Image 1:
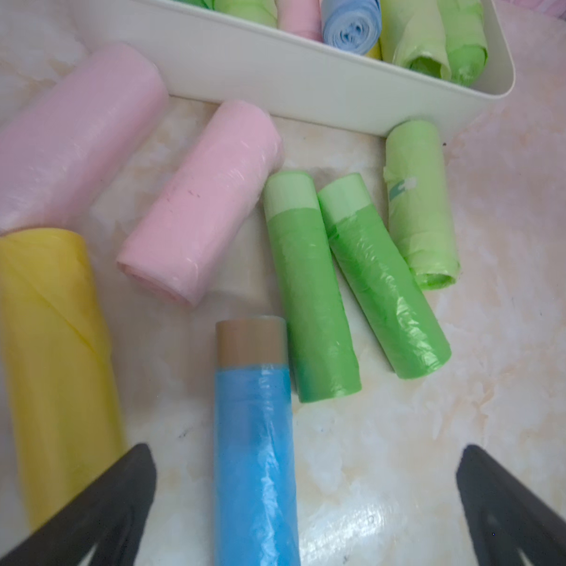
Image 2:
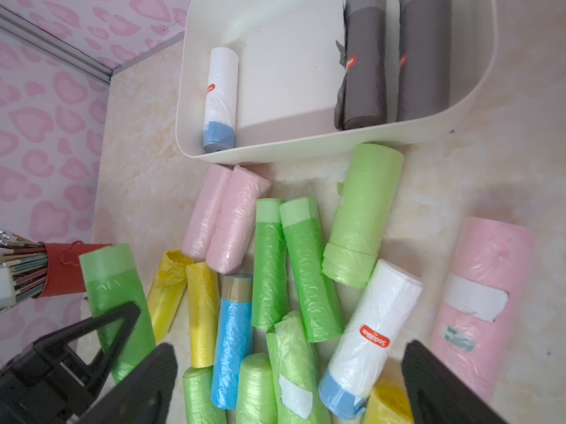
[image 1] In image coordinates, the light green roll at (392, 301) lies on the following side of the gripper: right.
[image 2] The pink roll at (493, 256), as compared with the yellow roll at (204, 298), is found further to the right in the image.
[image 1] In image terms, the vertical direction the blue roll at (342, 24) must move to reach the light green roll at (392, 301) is down.
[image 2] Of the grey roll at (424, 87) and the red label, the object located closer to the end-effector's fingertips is the red label.
